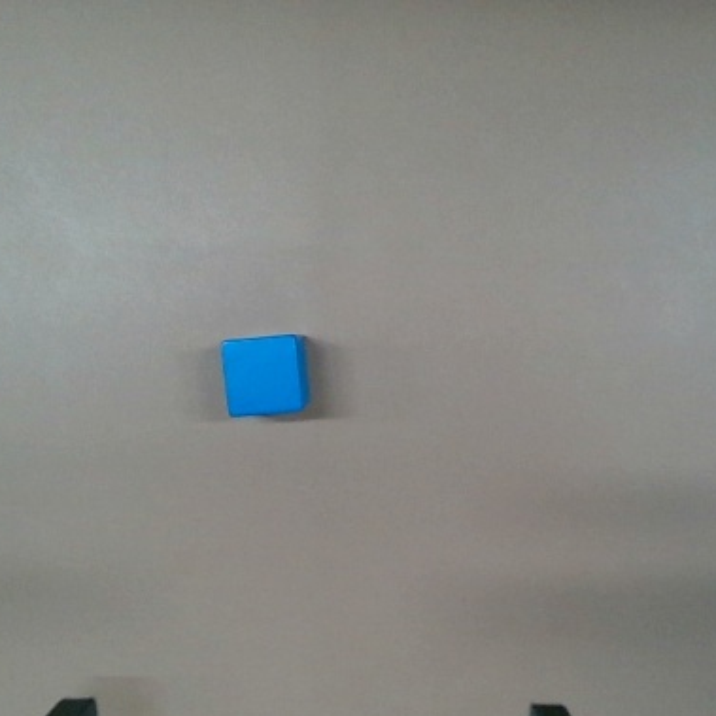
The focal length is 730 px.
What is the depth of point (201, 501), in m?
0.540
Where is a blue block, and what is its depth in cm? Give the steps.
Position in the image: (261, 367)
Endpoints: (225, 379), (306, 372)
Apparent span = √((306 - 225)² + (379 - 372)²) = 81 px
Actual span ≈ 5.3 cm
Distance = focal length · actual span / apparent span = 730 · 5.3 / 81 = 47.8 cm
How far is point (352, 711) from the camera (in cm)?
56.5
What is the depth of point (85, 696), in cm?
56.8
